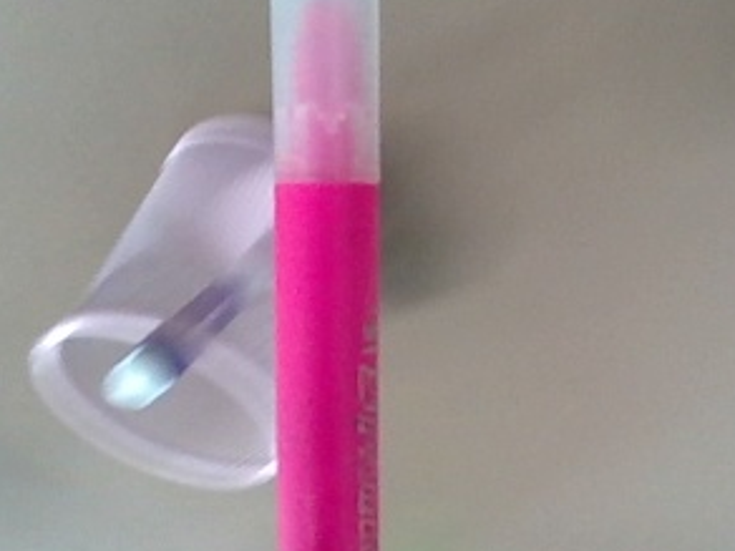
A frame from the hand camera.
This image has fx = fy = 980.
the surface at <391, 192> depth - 13.9 in
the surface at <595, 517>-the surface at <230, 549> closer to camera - The surface at <595, 517>
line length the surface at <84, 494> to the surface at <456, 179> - 16.8 in
